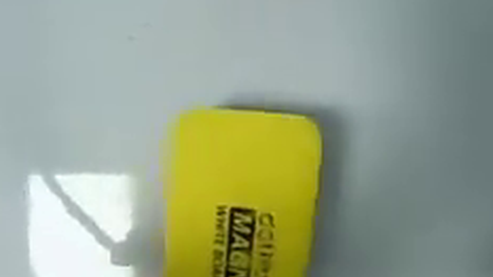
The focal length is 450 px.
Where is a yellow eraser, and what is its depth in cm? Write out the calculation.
Pixel: (242, 185)
Endpoints: (166, 253), (305, 268)
Size in the image = sqrt((305 - 166)^2 + (268 - 253)^2) = 140 px
Actual size ≈ 4.7 cm
Distance = focal length * actual size / size in the image = 450 * 4.7 / 140 = 15.1 cm
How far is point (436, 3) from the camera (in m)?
0.156
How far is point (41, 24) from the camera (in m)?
0.179
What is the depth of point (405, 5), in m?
0.158
